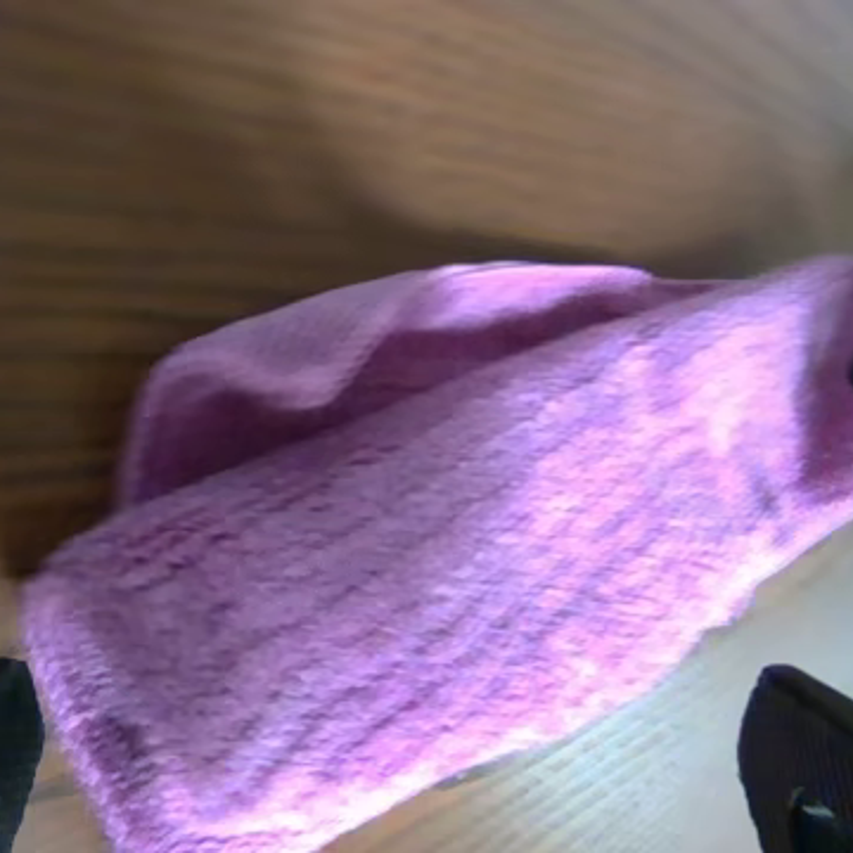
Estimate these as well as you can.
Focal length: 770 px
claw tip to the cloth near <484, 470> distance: 56 mm
